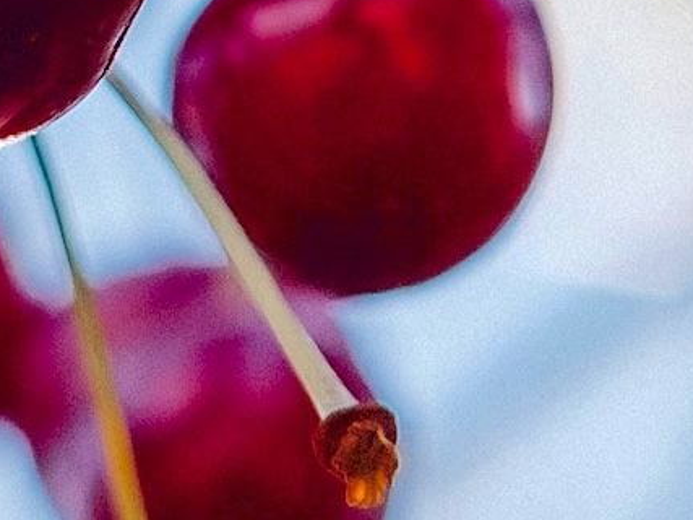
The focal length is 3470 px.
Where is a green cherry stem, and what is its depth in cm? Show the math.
Position in the image: (322, 387)
Opposite edges: (116, 69), (385, 498)
Size in the image = sqrt((385 - 116)^2 + (498 - 69)^2) = 506 px
Physical size ≈ 2.5 cm
Depth = focal length * physical size / size in the image = 3470 * 2.5 / 506 = 17.1 cm
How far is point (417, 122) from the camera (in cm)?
20.0
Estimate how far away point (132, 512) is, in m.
0.195
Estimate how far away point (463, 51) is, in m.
0.201
